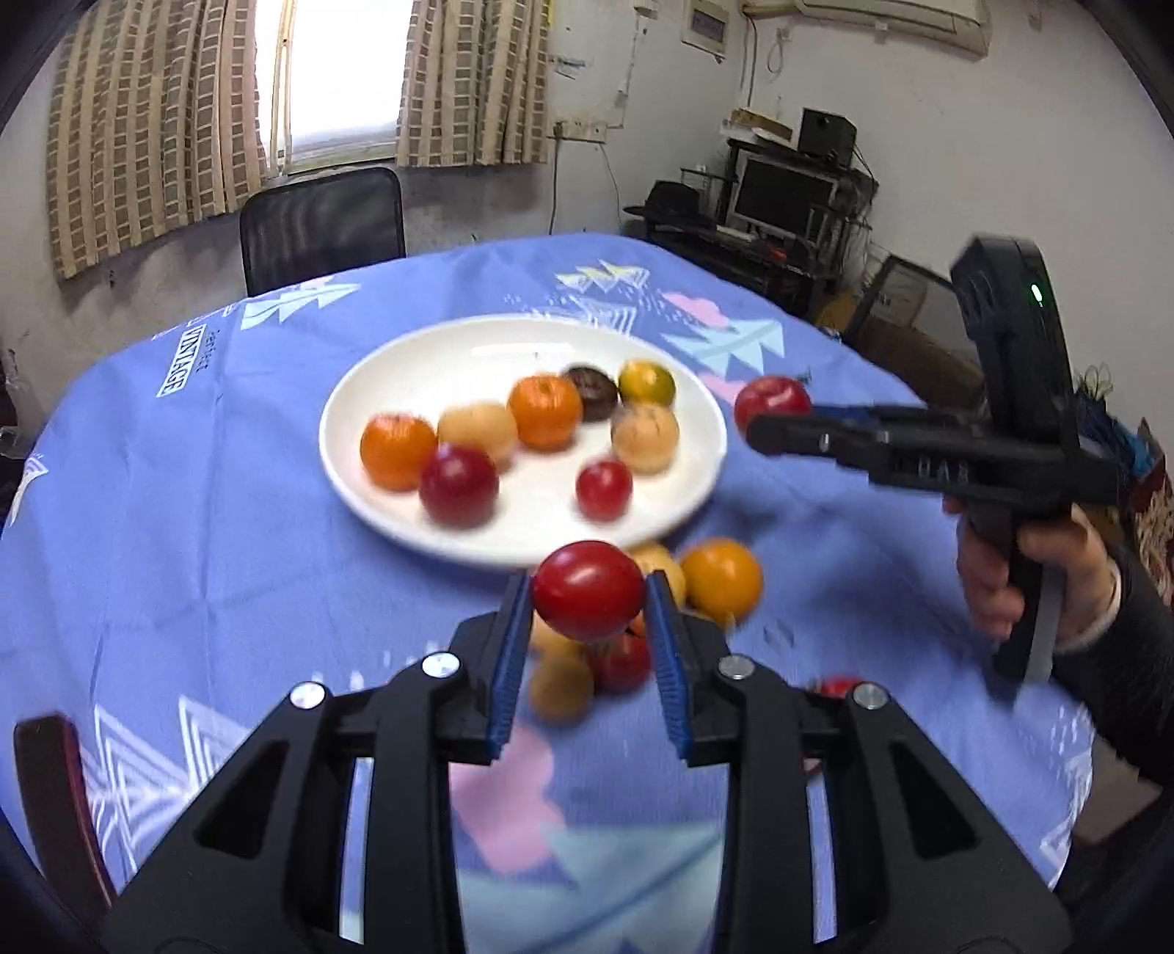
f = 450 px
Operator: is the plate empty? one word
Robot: No
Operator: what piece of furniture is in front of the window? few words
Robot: a black mesh-back chair
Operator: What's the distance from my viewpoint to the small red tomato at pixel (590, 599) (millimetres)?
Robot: Depth: 110 mm.
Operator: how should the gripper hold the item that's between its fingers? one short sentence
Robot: Squeeze it gently so the soft red fruit doesn't get bruised or crushed.
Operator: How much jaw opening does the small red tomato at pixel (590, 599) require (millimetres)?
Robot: 28 mm wide.
